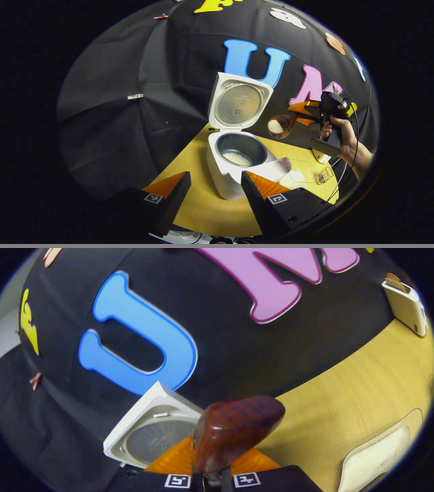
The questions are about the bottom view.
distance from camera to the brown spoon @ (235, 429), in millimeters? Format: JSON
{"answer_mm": 58}
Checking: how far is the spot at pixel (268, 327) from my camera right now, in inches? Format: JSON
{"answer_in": 10.9}
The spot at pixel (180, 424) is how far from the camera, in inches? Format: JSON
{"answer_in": 9.4}
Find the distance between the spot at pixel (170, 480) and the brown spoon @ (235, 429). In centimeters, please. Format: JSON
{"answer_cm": 5.1}
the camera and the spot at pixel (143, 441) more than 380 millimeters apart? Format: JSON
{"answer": false}
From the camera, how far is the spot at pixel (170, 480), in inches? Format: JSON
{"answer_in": 2.3}
